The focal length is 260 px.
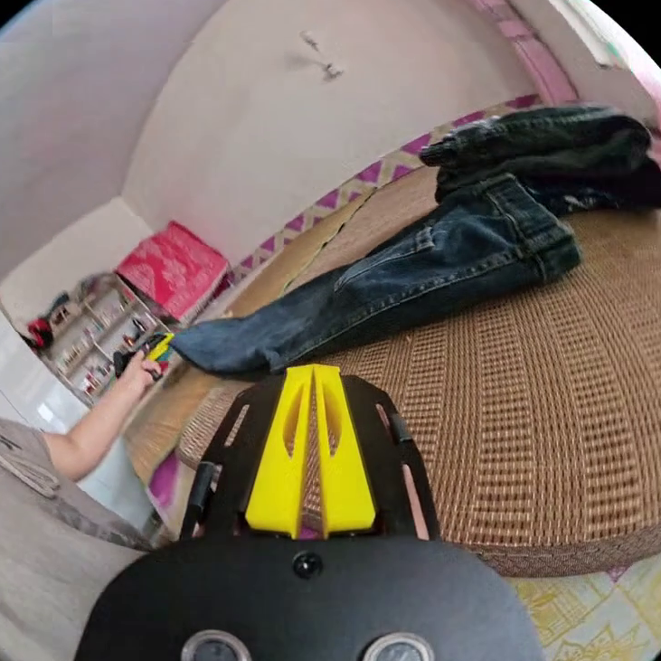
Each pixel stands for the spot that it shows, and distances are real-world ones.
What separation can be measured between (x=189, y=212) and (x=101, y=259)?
1.241 m

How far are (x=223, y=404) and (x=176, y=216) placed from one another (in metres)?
3.117

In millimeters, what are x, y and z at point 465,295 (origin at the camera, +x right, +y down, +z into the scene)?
(142, -41, 255)

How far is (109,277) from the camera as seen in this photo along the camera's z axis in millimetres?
2192

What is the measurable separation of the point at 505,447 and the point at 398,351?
0.543 feet

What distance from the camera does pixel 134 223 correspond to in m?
2.730

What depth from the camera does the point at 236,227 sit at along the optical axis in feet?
8.261

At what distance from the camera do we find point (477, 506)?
0.121m

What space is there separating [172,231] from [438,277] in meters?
3.285

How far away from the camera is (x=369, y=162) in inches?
66.66

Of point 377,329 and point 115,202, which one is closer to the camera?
point 377,329

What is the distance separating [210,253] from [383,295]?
302.7cm

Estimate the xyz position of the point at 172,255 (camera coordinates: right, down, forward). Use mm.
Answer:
(-1760, -904, 2555)

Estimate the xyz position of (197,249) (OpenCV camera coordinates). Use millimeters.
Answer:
(-1531, -996, 2739)

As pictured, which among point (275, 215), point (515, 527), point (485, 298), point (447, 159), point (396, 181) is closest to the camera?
point (515, 527)

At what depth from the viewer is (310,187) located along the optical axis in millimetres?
1998

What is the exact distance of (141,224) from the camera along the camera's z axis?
9.188 feet

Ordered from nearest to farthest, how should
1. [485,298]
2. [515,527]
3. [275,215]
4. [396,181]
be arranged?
[515,527] → [485,298] → [396,181] → [275,215]

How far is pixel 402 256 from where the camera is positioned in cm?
32.0

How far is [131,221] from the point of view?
2.712m

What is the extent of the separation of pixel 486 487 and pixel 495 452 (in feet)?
0.085

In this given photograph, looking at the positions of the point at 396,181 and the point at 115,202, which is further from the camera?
the point at 115,202
